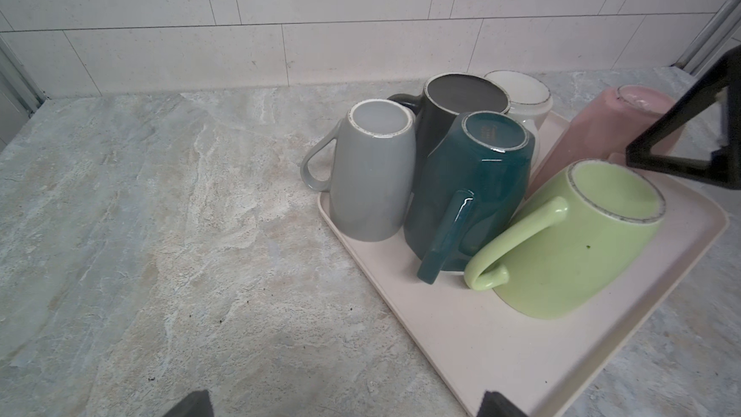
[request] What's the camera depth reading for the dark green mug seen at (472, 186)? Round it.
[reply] Approximately 20 cm
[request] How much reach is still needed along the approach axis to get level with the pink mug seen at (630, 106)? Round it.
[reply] Approximately 18 cm
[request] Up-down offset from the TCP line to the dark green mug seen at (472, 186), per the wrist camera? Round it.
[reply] Up by 3 cm
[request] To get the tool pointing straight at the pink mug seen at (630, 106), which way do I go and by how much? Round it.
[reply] Right by 23 cm, then up by 8 cm
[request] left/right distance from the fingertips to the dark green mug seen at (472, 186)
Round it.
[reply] Right by 9 cm
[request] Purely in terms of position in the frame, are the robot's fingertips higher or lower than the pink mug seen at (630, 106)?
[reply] Lower
